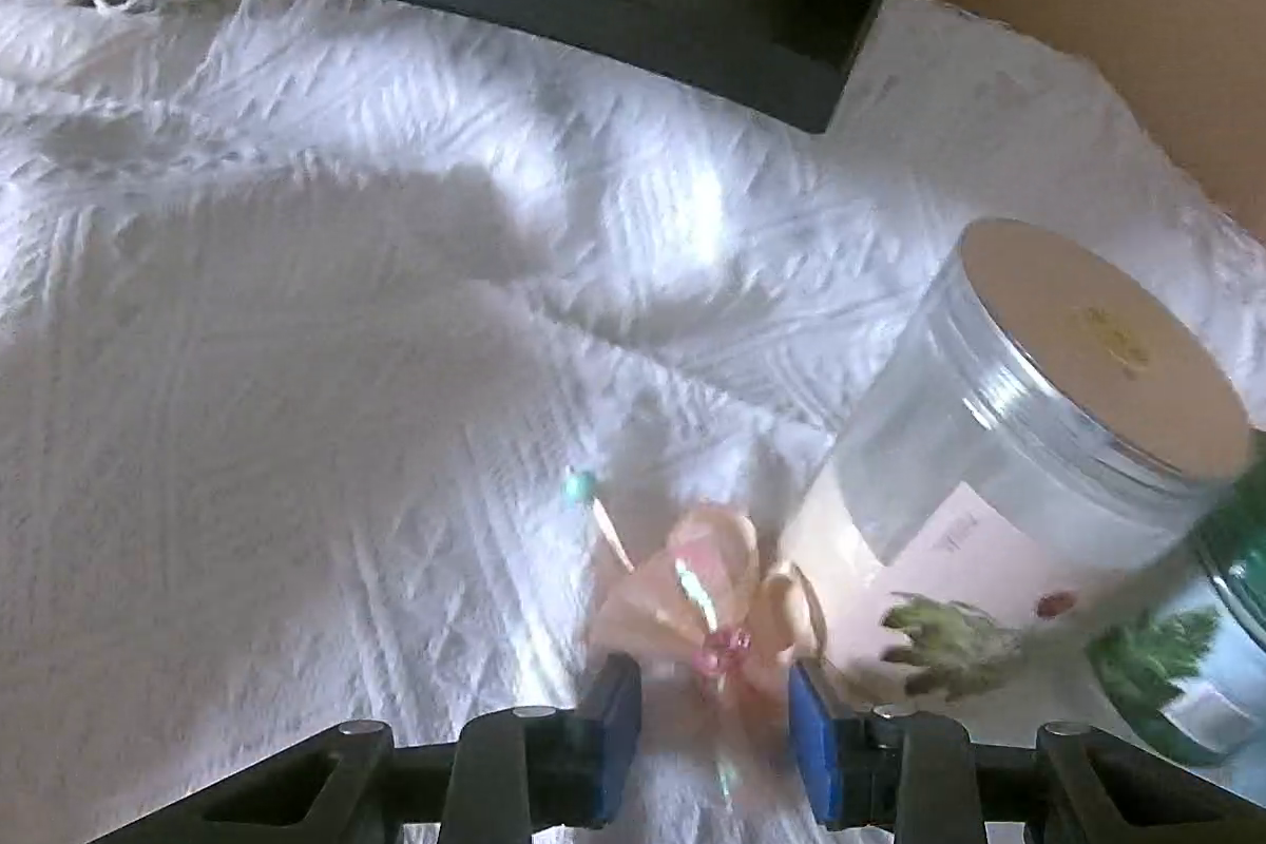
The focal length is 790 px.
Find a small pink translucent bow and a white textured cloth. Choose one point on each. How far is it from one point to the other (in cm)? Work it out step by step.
Small pink translucent bow: at (699, 601), depth ≈ 17.0 cm
White textured cloth: at (261, 302), depth ≈ 16.7 cm
Offset in the image plane ≈ 12.9 cm
Depth offset = 17.0 - 16.7 = 0.3 cm
Straight-line distance = sqrt(offset in the image plane^2 + depth offset^2) = sqrt(12.9^2 + 0.3^2) = 12.9 cm
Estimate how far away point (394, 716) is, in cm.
14.2
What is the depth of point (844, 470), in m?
0.161
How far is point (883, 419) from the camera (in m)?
0.147
